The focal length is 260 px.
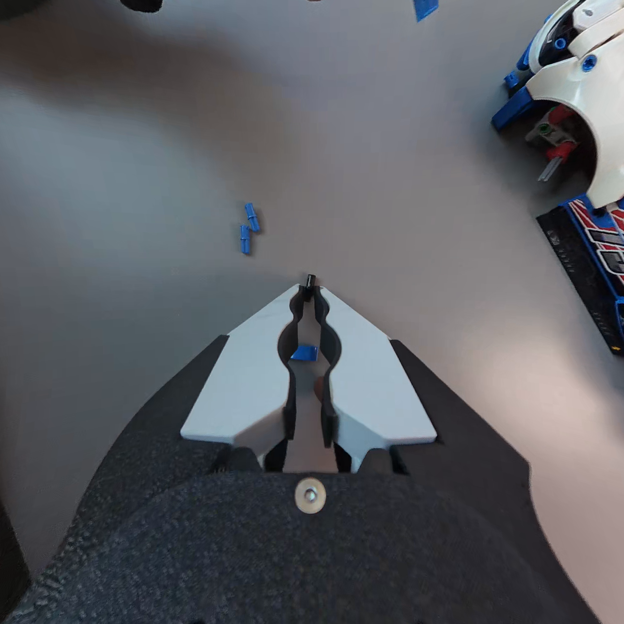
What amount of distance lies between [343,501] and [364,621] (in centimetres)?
1.5

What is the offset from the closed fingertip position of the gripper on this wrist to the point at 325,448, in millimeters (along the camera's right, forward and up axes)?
(8, 4, -96)

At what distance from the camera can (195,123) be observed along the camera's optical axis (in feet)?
0.498

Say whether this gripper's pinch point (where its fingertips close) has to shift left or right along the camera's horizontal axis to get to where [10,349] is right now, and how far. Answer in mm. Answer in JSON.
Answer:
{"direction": "left", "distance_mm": 174}

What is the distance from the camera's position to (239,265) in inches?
6.06

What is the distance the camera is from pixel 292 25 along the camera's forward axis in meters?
0.152

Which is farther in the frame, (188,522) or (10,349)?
(10,349)

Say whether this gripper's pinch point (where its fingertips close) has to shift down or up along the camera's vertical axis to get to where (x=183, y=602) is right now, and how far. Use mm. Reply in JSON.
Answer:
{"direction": "down", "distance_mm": 57}

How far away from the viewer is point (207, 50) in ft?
0.496

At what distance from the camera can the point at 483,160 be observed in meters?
0.156

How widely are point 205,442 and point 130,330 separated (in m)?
0.123

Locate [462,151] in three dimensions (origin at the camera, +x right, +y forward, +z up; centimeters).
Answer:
(9.0, 15.6, 9.6)

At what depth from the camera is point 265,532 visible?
0.147 feet

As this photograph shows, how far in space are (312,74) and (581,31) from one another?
0.407 ft

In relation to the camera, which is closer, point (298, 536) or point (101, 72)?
point (298, 536)

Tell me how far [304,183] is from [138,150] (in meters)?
0.097

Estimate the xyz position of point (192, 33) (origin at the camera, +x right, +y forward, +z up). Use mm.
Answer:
(-69, 151, 160)

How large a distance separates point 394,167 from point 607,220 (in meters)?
0.113

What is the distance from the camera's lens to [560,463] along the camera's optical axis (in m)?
0.160

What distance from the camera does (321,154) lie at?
15.4 centimetres

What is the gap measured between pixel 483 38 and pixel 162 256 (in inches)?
9.02

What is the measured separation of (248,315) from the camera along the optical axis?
0.507 ft

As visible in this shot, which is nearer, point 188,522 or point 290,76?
point 188,522

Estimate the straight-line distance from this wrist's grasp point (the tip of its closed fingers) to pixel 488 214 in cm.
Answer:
11.5

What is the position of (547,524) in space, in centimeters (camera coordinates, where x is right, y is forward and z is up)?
(14.4, 16.0, -13.0)
